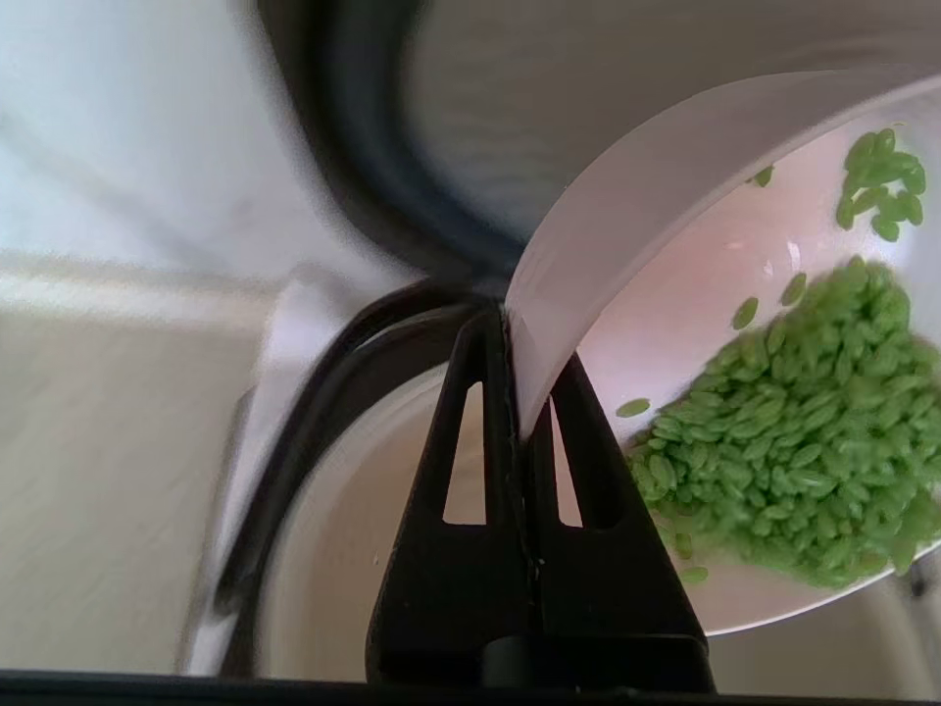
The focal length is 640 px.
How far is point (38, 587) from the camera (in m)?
0.36
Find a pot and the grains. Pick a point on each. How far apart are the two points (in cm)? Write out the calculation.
Pot: pixel (342, 549), depth ≈ 22.9 cm
Grains: pixel (804, 451), depth ≈ 15.6 cm
Gap across the image ≈ 13.3 cm
Depth gap = 22.9 - 15.6 = 7.3 cm
Total distance = sqrt(gap across the image^2 + depth gap^2) = sqrt(13.3^2 + 7.3^2) = 15.2 cm
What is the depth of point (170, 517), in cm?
39.7
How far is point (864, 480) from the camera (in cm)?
15.3
